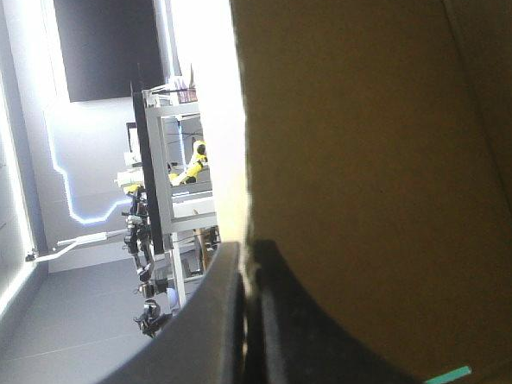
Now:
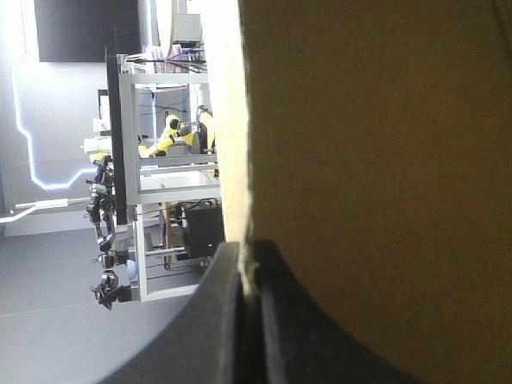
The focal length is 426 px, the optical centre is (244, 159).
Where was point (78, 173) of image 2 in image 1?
[113, 206]
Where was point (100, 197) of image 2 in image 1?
[136, 227]
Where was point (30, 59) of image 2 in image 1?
[61, 100]
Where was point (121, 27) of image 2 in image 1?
[143, 61]
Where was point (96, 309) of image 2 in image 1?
[141, 339]
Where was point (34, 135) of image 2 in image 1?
[69, 173]
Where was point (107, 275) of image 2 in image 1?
[149, 305]
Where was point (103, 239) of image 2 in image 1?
[142, 269]
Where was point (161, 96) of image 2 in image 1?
[187, 123]
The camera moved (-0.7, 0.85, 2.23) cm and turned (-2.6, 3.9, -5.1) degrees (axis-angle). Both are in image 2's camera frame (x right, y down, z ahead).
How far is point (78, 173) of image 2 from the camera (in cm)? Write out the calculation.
Match in image 1: (113, 206)
Lens distortion: small
Without the rotation = (113, 206) rotated by (2.6, -3.9, 5.1) degrees = (78, 174)
Parallax in y = 174 - 173 = 1 px, too small to triangulate
Depth ≈ 491.2 cm
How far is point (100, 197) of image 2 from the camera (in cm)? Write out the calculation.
Match in image 1: (136, 227)
Lens distortion: small
Without the rotation = (136, 227) rotated by (2.6, -3.9, 5.1) degrees = (100, 197)
Parallax in x = 100 - 100 = 0 px, too small to triangulate
Depth ≈ 255.1 cm
